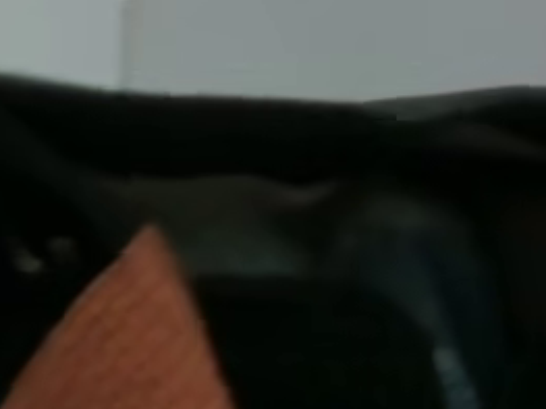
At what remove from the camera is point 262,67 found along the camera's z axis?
74.8 cm

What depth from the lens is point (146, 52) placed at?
0.86 meters

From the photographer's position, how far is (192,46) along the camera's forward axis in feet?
2.67

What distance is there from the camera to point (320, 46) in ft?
2.31

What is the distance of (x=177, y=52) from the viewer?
2.714 feet

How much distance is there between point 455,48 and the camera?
62.0 centimetres

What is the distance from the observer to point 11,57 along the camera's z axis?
844 mm

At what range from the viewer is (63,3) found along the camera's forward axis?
0.86 m

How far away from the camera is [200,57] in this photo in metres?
0.80
